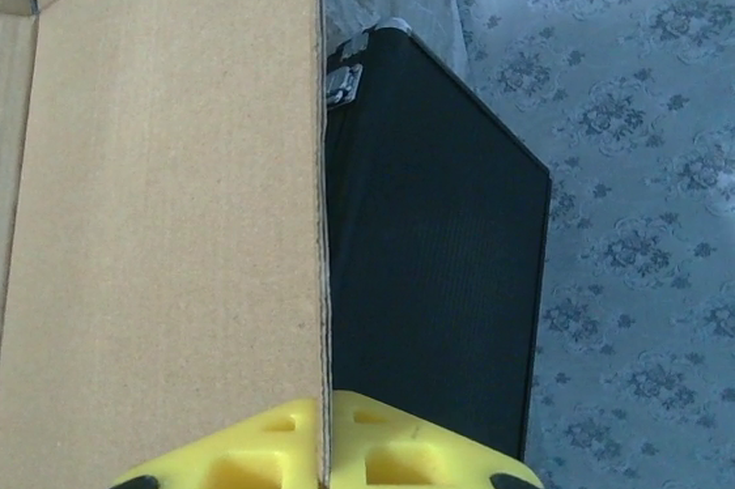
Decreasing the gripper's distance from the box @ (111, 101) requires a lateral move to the left.
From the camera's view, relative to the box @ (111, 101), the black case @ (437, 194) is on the right.
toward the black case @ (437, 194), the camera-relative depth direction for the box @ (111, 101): farther
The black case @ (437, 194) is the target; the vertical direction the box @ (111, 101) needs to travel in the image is down.
